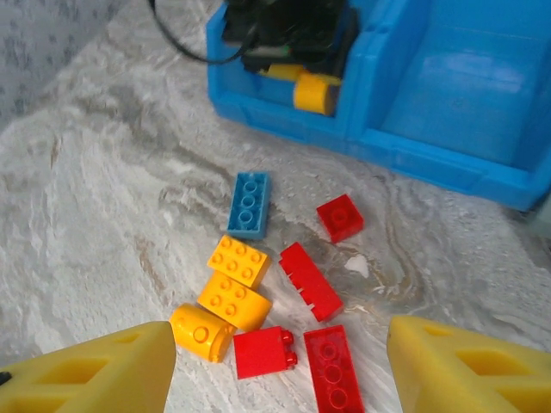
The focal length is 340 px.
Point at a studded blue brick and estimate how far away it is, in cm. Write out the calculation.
Position in the image: (253, 187)
Edges: (232, 202), (268, 207)
Size in pixels = √((268 − 232)² + (207 − 202)²) = 36 px
Actual size ≈ 3.5 cm
Depth = focal length × actual size ÷ size in pixels = 340 × 3.5 ÷ 36 = 33.1 cm
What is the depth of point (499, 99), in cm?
33.8
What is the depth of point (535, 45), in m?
0.355
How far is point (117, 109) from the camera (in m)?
0.449
